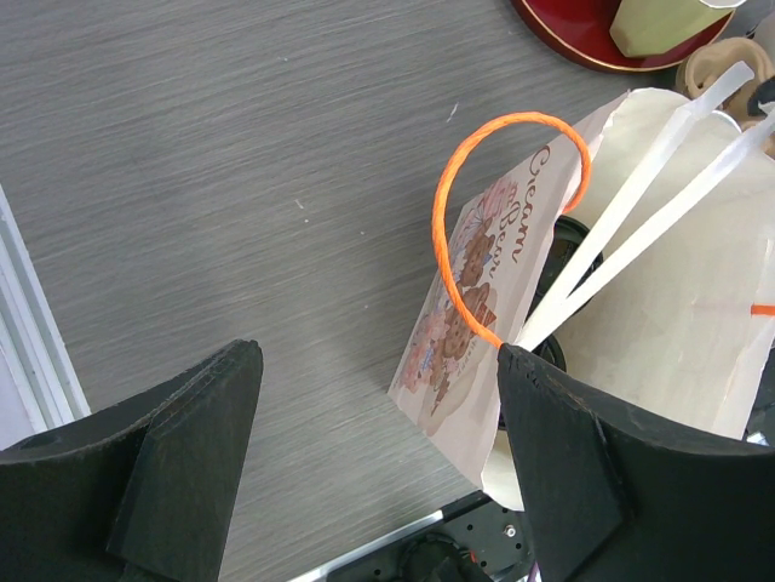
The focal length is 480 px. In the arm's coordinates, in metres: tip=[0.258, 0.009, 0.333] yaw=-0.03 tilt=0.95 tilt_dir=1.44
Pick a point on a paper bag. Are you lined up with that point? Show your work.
Paper bag: pixel (673, 314)
Where the gripper would land if lowered vertically: (335, 334)
Gap right in the picture ~ 0.205 m
Gap up in the picture ~ 0.015 m
Picture right, in the arm's axes = (cos(yaw), sin(yaw)) = (cos(-0.03), sin(-0.03)) = (1.000, -0.030)
Picture up, in the arm's axes = (-sin(yaw), cos(yaw)) = (0.030, 1.000)
Move = gap right * picture right + gap up * picture up = 0.205 * (1.000, -0.030) + 0.015 * (0.030, 1.000) = (0.205, 0.009) m
Goal = tip + move = (0.258, 0.009) + (0.205, 0.009) = (0.463, 0.018) m
Length of the move = sqrt(0.205**2 + 0.009**2) = 0.205 m
Lined up (within 0.02 m)? 0.205 >= 0.02, so no
